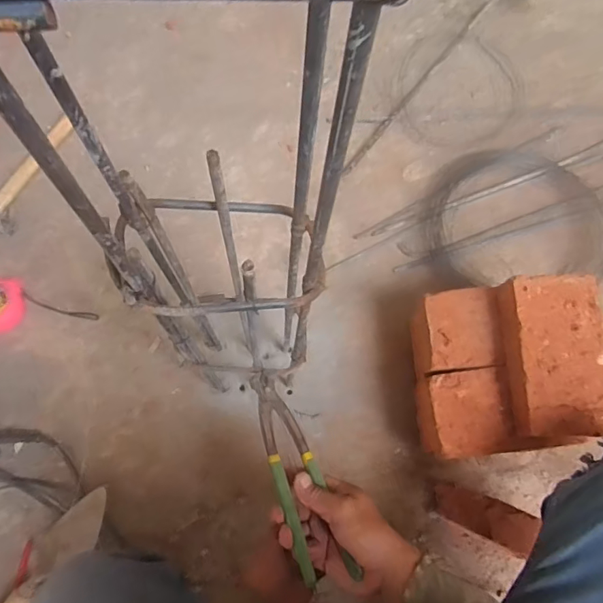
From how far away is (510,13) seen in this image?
3.226 ft

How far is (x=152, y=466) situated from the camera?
2.318 ft

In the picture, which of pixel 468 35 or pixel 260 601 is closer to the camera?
pixel 260 601

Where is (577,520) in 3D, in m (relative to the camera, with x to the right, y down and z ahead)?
(0.250, 0.201, 0.447)

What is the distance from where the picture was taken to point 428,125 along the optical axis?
0.890 m

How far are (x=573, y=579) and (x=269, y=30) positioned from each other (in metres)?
0.994

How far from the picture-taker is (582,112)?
0.905 meters

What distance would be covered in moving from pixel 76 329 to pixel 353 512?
21.18 inches

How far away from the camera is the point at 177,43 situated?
903 mm

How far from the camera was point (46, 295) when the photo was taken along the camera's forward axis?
75.6 cm

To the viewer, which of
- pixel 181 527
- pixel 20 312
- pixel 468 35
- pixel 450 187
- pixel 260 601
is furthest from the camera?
pixel 468 35

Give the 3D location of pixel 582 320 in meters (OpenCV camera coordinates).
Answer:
(0.333, 0.025, 0.599)

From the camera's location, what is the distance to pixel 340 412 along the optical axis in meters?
0.757

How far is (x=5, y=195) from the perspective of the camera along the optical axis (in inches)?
32.24

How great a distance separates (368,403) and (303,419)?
4.18 inches

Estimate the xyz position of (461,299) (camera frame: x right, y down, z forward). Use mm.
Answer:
(207, 0, 653)

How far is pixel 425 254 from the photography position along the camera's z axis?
0.812 m

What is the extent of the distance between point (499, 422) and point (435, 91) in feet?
2.004

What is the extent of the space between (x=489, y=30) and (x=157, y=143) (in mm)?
657

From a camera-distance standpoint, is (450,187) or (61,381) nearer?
(61,381)

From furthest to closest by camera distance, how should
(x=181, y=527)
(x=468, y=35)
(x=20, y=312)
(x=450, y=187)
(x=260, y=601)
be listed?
(x=468, y=35) > (x=450, y=187) > (x=20, y=312) > (x=181, y=527) > (x=260, y=601)

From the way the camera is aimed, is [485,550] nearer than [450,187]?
Yes
